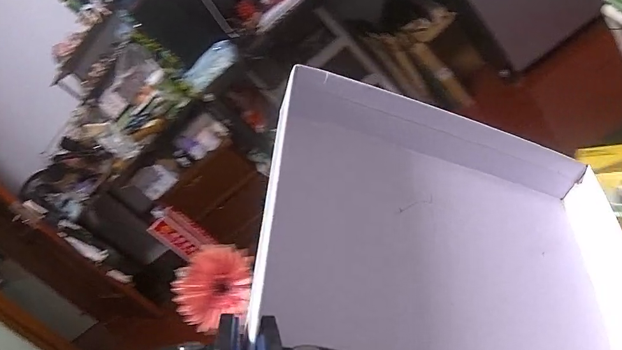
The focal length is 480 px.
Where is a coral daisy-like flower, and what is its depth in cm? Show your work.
Pixel: (211, 286)
Edges: (204, 333), (217, 245)
Apparent size = √((217 − 204)² + (333 − 245)²) = 89 px
Physical size ≈ 9.9 cm
Depth = focal length × physical size / apparent size = 480 × 9.9 / 89 = 53.4 cm
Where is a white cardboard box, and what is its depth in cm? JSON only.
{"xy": [424, 231], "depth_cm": 19.6}
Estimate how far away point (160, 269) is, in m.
2.862
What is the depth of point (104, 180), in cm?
232.6
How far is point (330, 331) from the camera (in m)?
0.162
